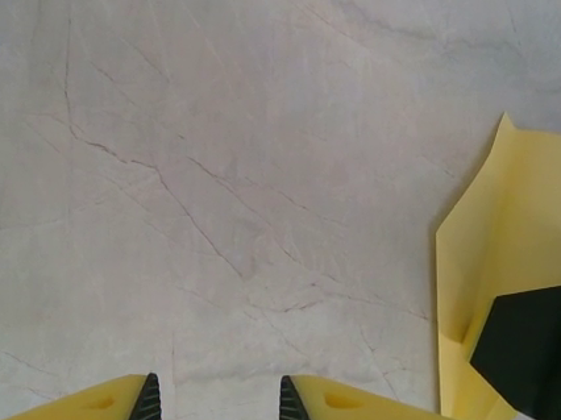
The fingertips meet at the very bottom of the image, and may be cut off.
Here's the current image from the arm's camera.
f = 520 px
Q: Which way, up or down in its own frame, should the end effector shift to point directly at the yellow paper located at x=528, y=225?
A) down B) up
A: A) down
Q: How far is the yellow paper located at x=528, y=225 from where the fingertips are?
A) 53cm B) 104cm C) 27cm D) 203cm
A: C) 27cm
